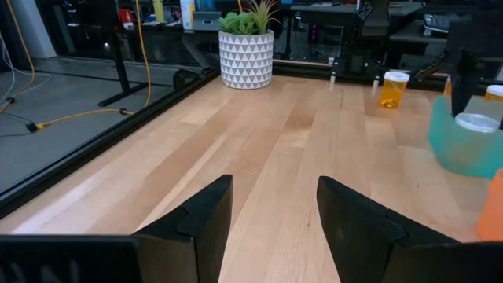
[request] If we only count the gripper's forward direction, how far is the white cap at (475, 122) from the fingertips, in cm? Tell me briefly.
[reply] 21.5 centimetres.
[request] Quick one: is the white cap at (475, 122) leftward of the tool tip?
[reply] no
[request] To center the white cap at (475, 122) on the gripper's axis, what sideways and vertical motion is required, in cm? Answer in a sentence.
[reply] Move the gripper 27.1 centimetres right and 2.7 centimetres down.
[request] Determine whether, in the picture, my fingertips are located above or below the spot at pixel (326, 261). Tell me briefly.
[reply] The fingertips appear above the spot at pixel (326, 261) in the picture.
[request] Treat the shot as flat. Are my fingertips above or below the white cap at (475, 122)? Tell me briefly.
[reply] In the shot, the fingertips are below the white cap at (475, 122).
